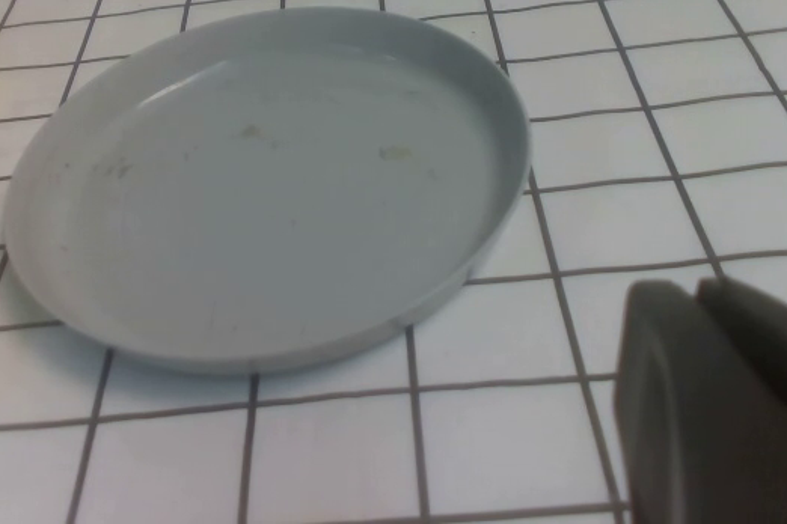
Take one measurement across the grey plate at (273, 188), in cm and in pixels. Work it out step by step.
Real size ≈ 19.7 cm
Opposite edges: (6, 235), (528, 148)
Apparent size = sqrt((528 - 6)^2 + (235 - 148)^2) = 529 px
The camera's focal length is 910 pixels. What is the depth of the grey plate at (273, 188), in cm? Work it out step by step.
Distance = focal length * real size / apparent size = 910 * 19.7 / 529 = 33.9 cm
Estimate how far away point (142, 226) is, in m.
0.356
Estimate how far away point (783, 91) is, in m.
0.379
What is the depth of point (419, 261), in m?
0.324
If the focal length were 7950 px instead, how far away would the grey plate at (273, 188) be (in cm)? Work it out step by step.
Distance = focal length * real size / apparent size = 7950 * 19.7 / 529 = 296.1 cm
